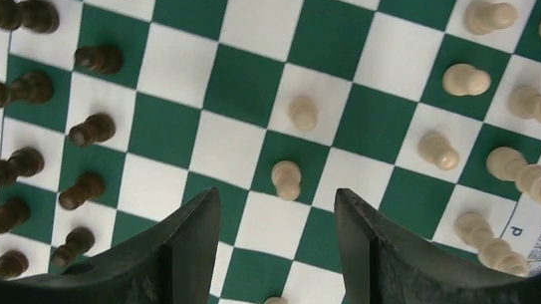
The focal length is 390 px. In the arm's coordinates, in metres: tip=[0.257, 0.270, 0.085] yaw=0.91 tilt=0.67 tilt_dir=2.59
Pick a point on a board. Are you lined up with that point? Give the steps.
Board: pixel (255, 11)
Where the gripper would land if lowered vertically: (287, 158)
Offset right in the picture ≈ -0.015 m
Offset up in the picture ≈ 0.078 m
Picture right, in the arm's axes = (cos(yaw), sin(yaw)) = (cos(0.91), sin(0.91)) = (0.614, 0.790)
Picture up, in the arm's axes = (-sin(yaw), cos(yaw)) = (-0.790, 0.614)
Move = offset right · picture right + offset up · picture up = -0.015 · (0.614, 0.790) + 0.078 · (-0.790, 0.614) = (-0.071, 0.036) m
Target = tip + move = (0.257, 0.270) + (-0.071, 0.036) = (0.186, 0.306) m
Distance to move = √((-0.071)² + 0.036²) = 0.080 m
Lined up (within 0.02 m)? 0.080 ≥ 0.02, so no
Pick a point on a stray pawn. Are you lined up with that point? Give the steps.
Stray pawn: pixel (286, 180)
Where the gripper would land if lowered vertically: (287, 158)
Offset right in the picture ≈ 0.001 m
Offset up in the picture ≈ -0.007 m
Picture right, in the arm's axes = (cos(yaw), sin(yaw)) = (cos(0.91), sin(0.91)) = (0.614, 0.790)
Picture up, in the arm's axes = (-sin(yaw), cos(yaw)) = (-0.790, 0.614)
Move = offset right · picture right + offset up · picture up = 0.001 · (0.614, 0.790) + (-0.007) · (-0.790, 0.614) = (0.006, -0.004) m
Target = tip + move = (0.257, 0.270) + (0.006, -0.004) = (0.263, 0.266) m
Distance to move = √(0.006² + (-0.004)²) = 0.007 m
Lined up (within 0.02 m)? 0.007 < 0.02, so yes
